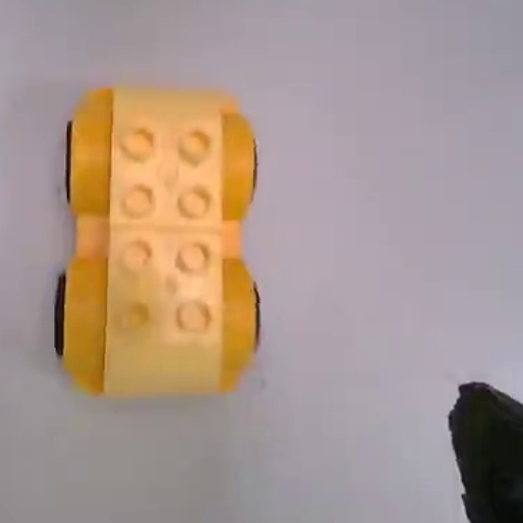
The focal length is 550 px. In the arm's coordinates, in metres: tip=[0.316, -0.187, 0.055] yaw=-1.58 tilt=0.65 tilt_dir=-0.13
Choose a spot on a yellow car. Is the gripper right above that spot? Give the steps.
Yellow car: at (166, 242)
Where the gripper would land: (173, 381)
Offset right in the picture: about -0.003 m
Offset up in the picture: about 0.038 m
Picture right, in the arm's axes = (cos(yaw), sin(yaw)) = (cos(-1.58), sin(-1.58)) = (-0.009, -1.000)
Picture up, in the arm's axes = (-sin(yaw), cos(yaw)) = (1.000, -0.009)
Move = offset right * picture right + offset up * picture up = -0.003 * (-0.009, -1.000) + 0.038 * (1.000, -0.009) = (0.038, 0.003) m
New position = tip + move = (0.316, -0.187) + (0.038, 0.003) = (0.354, -0.184) m
Length of the move = sqrt(0.038^2 + 0.003^2) = 0.038 m
Lined up (within 0.02 m)? 0.038 >= 0.02, so no
